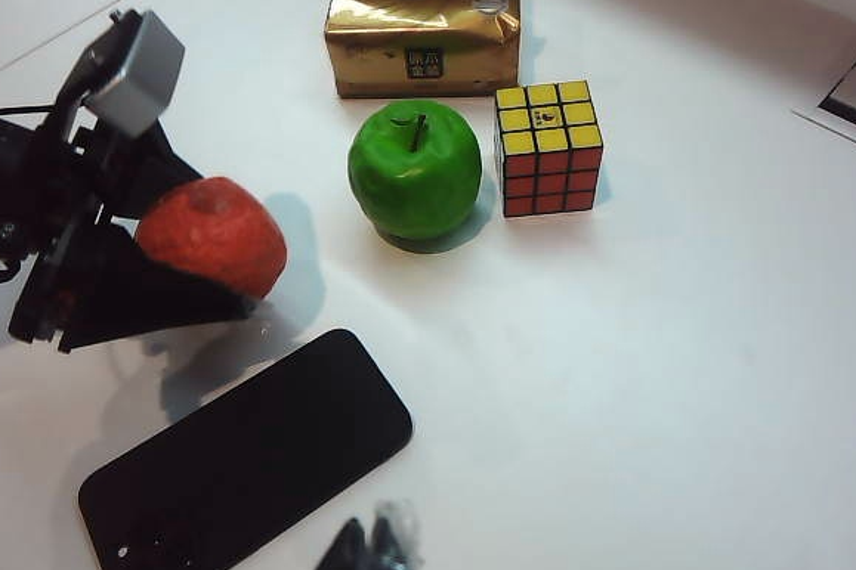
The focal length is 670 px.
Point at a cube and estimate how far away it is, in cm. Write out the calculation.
Location: (549, 139)
Edge pixels: (542, 85), (555, 211)
Size in pixels = sqrt((555 - 542)^2 + (211 - 85)^2) = 127 px
Actual size ≈ 7.8 cm
Depth = focal length * actual size / size in pixels = 670 * 7.8 / 127 = 41.1 cm
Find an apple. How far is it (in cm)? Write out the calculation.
Location: (414, 164)
Edge pixels: (414, 101), (414, 238)
Size in pixels = 238 - 101 = 137 px
Actual size ≈ 8.1 cm
Depth = focal length * actual size / size in pixels = 670 * 8.1 / 137 = 39.6 cm
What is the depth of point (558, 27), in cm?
53.1
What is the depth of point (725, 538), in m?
0.32
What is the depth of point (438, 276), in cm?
41.2
